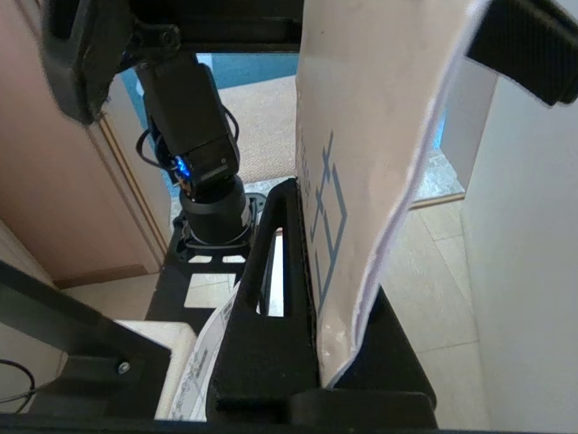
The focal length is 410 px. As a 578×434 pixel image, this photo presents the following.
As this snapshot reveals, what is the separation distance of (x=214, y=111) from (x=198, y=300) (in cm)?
24.4

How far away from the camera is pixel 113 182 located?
101.3 cm

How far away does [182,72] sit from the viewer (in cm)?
39.4

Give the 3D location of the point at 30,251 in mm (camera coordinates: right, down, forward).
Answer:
(-750, 101, 1123)

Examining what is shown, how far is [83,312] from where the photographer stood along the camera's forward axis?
0.628 feet

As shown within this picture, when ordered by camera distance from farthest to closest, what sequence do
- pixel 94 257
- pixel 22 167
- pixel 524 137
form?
1. pixel 94 257
2. pixel 22 167
3. pixel 524 137

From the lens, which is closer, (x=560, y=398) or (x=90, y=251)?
(x=560, y=398)

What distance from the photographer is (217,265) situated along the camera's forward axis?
1.858 ft

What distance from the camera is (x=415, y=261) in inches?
45.97

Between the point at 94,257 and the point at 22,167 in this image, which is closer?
the point at 22,167

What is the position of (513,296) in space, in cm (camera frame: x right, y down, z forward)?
(39.2, 13.9, 74.0)

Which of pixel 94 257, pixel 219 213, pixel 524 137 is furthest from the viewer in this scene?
pixel 94 257

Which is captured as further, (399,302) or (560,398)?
(399,302)

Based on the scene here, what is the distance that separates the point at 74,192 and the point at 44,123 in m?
0.200

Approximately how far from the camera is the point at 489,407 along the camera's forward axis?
0.864 meters

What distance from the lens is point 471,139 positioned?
1155 millimetres

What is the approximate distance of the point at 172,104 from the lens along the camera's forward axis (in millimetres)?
407

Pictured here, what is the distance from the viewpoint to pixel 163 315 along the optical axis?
0.507 m

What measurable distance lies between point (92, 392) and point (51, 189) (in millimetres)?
963

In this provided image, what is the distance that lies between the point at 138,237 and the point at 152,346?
1.000 meters

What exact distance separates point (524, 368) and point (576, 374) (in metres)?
0.174

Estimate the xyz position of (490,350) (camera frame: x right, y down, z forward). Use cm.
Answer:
(41.5, 27.8, 87.0)

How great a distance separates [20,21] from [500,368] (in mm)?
1135
